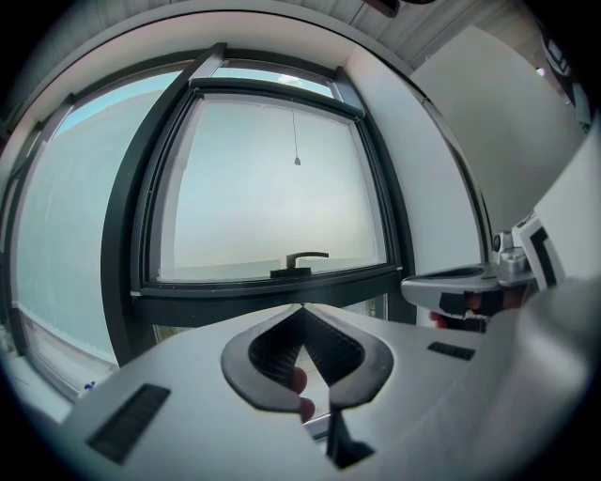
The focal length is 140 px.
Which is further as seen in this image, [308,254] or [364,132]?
[364,132]

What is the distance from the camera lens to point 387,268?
460mm

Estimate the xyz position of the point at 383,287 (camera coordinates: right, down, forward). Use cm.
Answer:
(29.4, 17.4, 45.1)

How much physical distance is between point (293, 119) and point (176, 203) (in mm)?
587

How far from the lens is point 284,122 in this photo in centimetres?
51.5

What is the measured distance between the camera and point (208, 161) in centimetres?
38.5

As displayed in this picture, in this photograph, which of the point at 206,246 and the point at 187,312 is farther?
the point at 206,246

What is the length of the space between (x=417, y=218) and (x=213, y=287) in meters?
0.694

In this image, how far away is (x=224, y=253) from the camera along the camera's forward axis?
0.364 meters

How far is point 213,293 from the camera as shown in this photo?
0.919 ft

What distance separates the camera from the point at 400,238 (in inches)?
18.94

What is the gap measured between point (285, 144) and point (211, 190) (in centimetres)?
32.5

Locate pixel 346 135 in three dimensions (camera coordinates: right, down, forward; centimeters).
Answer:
(23.4, -53.7, 62.9)

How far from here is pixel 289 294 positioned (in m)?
0.345

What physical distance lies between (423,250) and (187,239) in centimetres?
77.7

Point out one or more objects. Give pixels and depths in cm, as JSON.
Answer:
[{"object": "weight", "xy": [297, 160], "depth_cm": 49.7}]

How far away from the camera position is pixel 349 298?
1.315ft

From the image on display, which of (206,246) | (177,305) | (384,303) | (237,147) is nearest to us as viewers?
(177,305)
